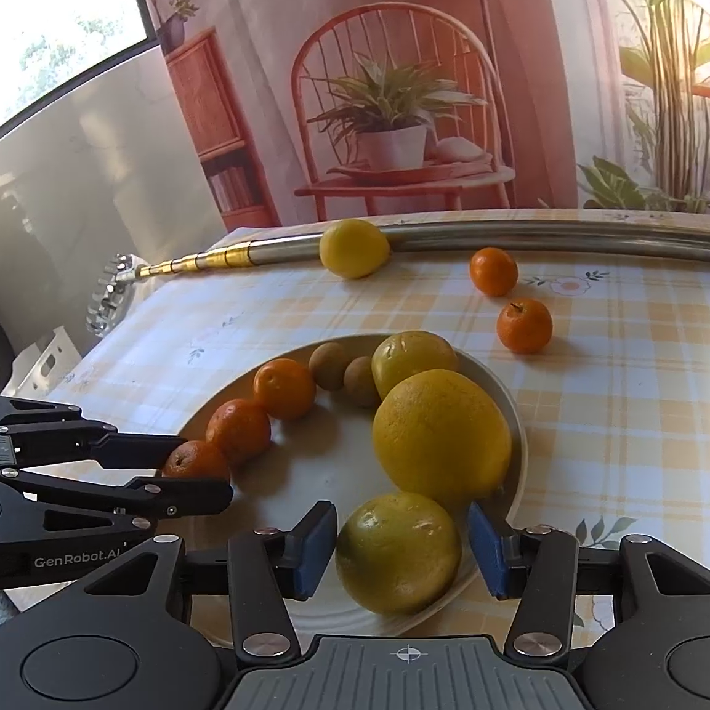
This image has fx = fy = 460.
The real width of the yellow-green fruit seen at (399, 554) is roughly 4 centimeters.
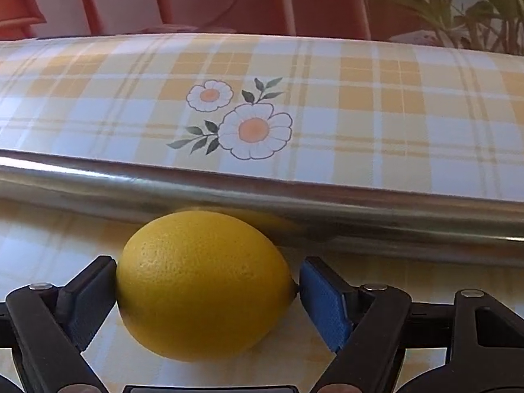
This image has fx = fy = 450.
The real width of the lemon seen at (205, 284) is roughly 5 centimeters.
